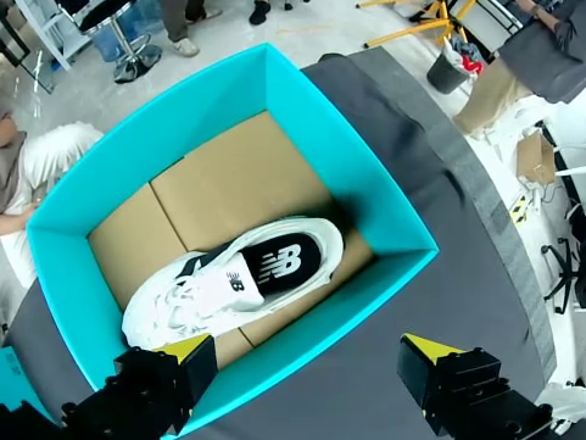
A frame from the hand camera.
### Is the spot at pixel (425,316) nearer to the point the photo was taken from than the spot at pixel (444,357)? True or false?
false

### How far off is the spot at pixel (300,42) from whoever took this picture?
1377 millimeters

### Estimate how far from the lens the spot at pixel (452,151) is.
405 millimeters

### How much depth separates the spot at pixel (479,110) from the spot at pixel (508,159)?
350 millimeters

### Find the distance between the spot at pixel (289,49) and the camera.
1355 millimeters

### dist the spot at pixel (444,357) to the spot at pixel (289,49)?
1711 millimeters

